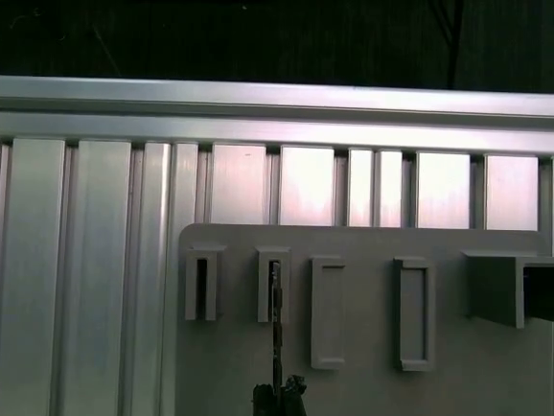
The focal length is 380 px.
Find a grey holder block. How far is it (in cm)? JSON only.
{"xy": [510, 287], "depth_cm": 17.6}
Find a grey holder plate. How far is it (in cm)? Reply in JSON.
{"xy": [380, 299], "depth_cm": 20.9}
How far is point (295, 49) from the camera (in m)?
1.023
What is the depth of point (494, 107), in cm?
21.8
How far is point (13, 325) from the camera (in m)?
0.215
